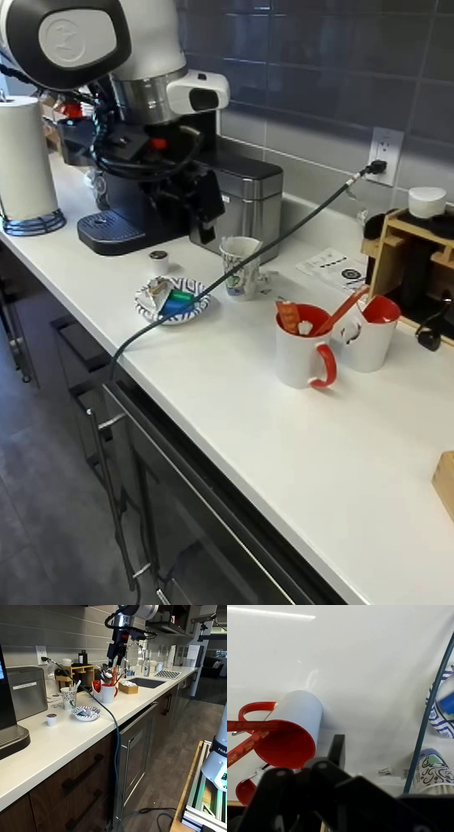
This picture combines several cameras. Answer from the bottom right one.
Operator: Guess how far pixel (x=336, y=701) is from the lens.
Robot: 41.8 centimeters
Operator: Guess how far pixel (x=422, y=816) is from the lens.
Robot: 7.2 centimeters
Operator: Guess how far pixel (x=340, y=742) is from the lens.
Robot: 14.4 centimeters
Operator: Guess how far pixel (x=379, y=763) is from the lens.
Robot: 48.5 centimeters
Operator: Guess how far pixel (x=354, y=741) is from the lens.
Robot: 46.1 centimeters
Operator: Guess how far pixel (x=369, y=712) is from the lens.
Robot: 42.2 centimeters
